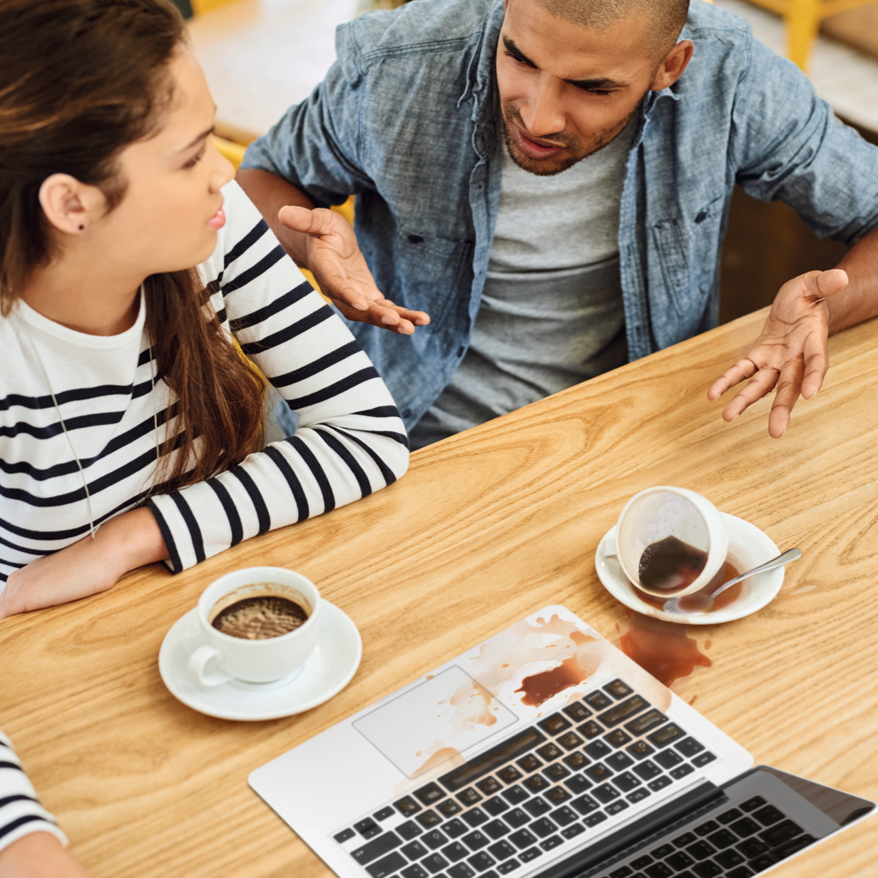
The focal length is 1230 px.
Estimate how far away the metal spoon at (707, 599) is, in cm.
109.9
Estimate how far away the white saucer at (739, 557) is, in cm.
111.7
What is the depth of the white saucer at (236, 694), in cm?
100.6
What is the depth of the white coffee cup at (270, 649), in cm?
98.8
